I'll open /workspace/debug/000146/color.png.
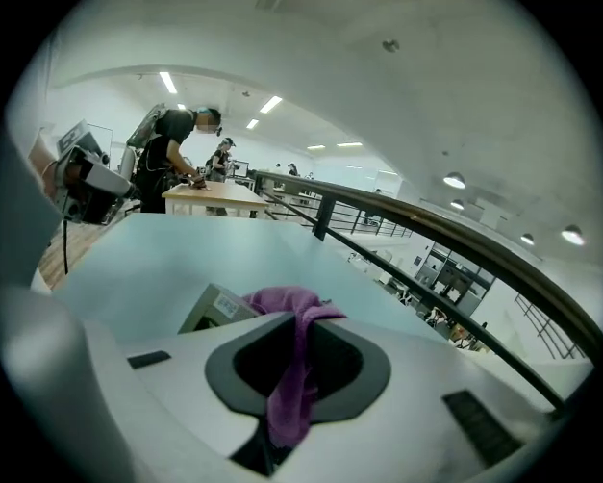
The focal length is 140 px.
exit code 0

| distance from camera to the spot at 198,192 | 102.8 cm |
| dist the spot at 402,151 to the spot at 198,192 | 413.3 cm |
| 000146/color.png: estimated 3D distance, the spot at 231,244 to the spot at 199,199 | 77.4 cm |
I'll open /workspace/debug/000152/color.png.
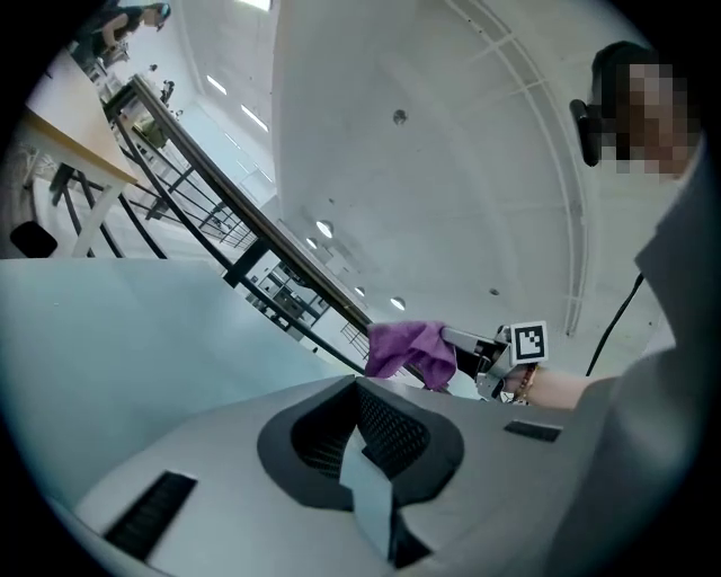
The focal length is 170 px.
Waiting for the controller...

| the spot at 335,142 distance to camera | 246.5 cm |
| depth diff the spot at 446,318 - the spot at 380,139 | 212.7 cm |
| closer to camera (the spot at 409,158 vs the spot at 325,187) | The spot at 409,158 |
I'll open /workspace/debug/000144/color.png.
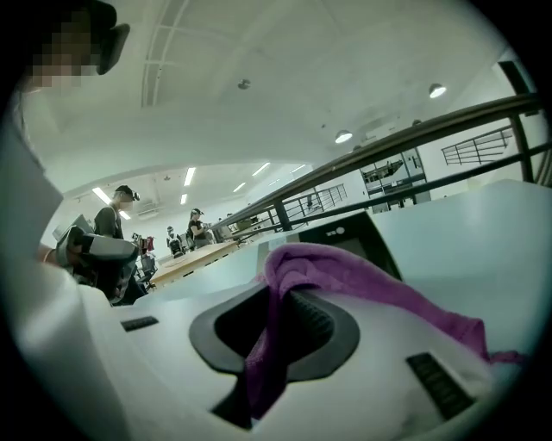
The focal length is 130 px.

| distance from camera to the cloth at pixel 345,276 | 10.1 cm |
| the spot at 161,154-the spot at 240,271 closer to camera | The spot at 240,271 |
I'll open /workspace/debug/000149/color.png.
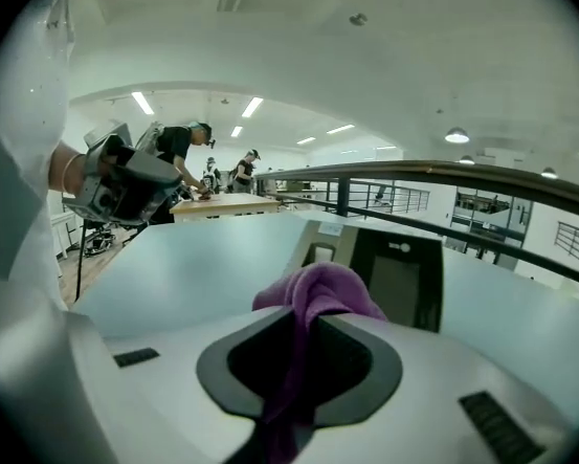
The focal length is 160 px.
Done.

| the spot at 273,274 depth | 28.7 cm |
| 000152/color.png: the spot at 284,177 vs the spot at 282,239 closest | The spot at 282,239 |
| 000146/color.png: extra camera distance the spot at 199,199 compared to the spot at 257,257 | 49.0 cm |
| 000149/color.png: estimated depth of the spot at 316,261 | 16.4 cm |
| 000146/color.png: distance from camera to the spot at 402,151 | 277.0 cm |
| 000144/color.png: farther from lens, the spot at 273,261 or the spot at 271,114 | The spot at 271,114 |
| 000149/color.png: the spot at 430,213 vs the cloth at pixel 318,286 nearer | The cloth at pixel 318,286 |
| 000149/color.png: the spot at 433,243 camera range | 12.1 cm |
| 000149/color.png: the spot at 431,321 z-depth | 9.1 cm |
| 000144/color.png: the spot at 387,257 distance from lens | 10.6 cm |
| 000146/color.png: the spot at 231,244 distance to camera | 44.6 cm |
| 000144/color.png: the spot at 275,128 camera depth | 303.6 cm |
